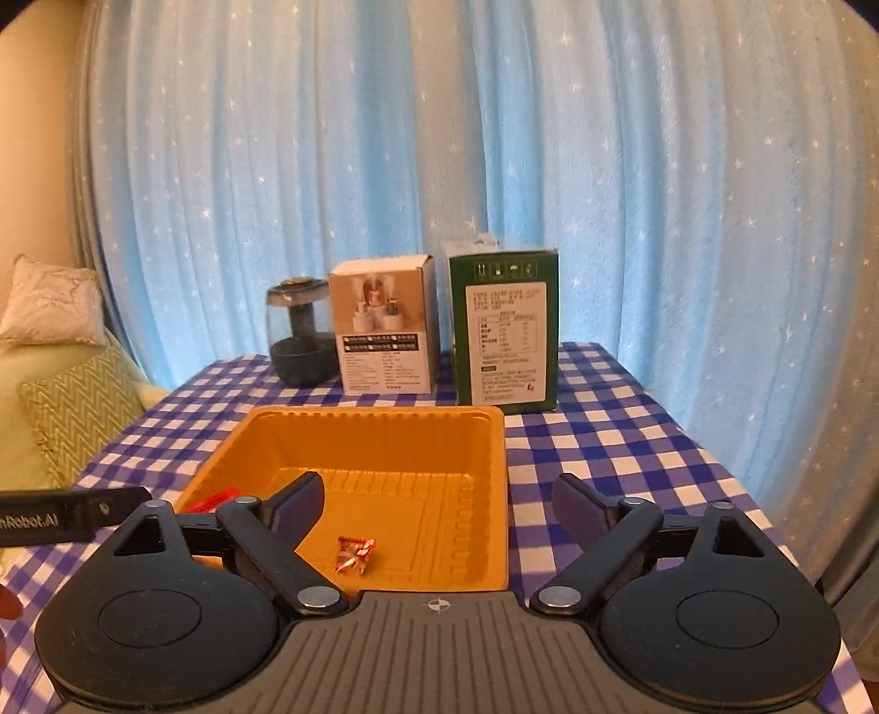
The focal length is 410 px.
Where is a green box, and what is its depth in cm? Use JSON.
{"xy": [505, 296], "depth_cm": 46.1}
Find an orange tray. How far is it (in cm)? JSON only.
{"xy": [416, 479], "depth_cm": 41.0}
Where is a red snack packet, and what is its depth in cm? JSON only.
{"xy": [355, 551], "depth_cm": 31.4}
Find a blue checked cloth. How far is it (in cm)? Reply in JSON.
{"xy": [608, 435], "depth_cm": 45.3}
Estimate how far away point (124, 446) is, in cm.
48.0
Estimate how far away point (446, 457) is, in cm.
40.8
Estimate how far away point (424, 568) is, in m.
0.308
